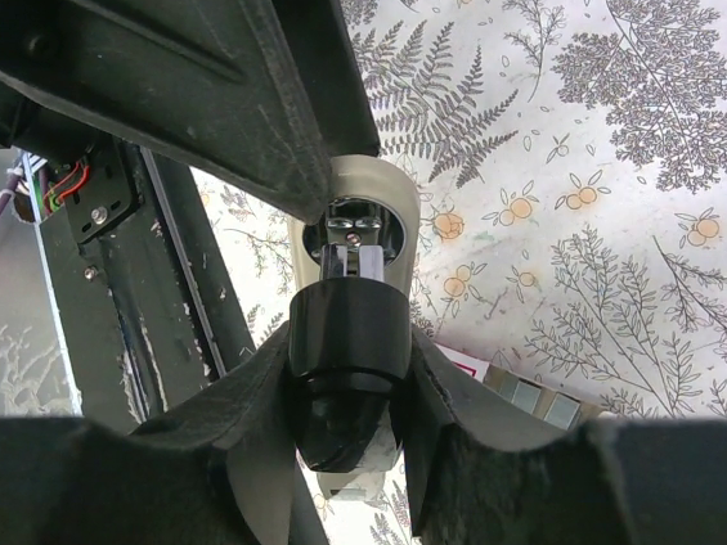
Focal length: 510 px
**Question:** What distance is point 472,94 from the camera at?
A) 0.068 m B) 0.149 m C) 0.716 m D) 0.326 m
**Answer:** D)

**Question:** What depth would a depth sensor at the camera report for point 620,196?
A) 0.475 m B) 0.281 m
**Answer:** B)

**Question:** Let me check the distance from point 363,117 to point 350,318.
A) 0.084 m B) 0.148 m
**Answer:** A)

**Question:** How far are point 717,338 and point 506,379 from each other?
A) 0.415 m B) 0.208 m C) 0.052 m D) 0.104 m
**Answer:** D)

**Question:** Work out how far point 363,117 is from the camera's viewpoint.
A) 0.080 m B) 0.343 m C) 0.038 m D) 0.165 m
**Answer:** D)

